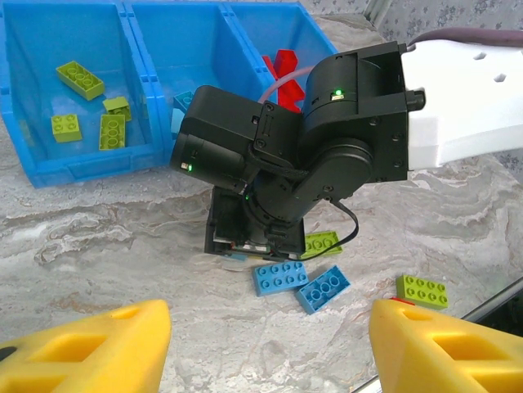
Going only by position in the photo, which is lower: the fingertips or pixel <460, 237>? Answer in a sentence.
The fingertips are lower in the photo.
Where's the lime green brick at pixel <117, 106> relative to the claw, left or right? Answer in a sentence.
To line up with the lime green brick at pixel <117, 106>, the gripper must shift left.
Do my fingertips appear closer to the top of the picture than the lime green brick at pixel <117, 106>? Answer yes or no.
No.
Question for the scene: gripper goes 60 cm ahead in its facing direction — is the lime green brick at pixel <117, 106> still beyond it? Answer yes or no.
no
